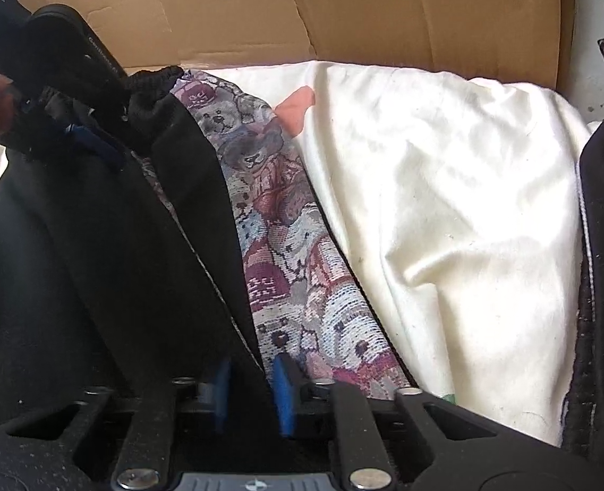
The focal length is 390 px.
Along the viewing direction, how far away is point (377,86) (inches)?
The camera is separated from point (377,86) by 11.1 inches.
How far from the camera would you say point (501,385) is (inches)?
The depth at point (501,385) is 5.1 inches.
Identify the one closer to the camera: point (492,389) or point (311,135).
Between point (311,135) and point (492,389), the nearer to the camera turns out to be point (492,389).
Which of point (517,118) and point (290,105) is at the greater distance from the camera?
Between point (517,118) and point (290,105), the object deeper in the scene is point (290,105).
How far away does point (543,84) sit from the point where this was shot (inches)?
In this image, the depth of point (543,84) is roughly 10.0 inches.
